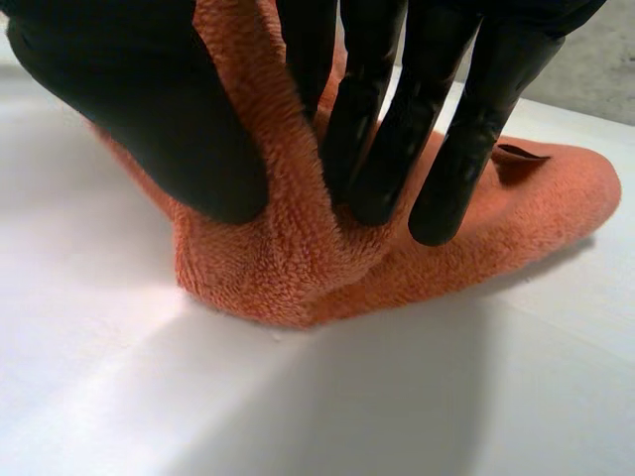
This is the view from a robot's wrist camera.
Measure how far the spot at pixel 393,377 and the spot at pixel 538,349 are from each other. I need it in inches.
2.2 inches

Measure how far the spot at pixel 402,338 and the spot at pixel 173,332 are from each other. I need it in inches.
3.0 inches

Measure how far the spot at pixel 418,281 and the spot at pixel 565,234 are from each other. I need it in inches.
3.0 inches

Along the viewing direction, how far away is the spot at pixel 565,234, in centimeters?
17.0 centimeters

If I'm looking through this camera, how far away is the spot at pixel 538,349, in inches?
5.2 inches

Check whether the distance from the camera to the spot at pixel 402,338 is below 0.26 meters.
Yep

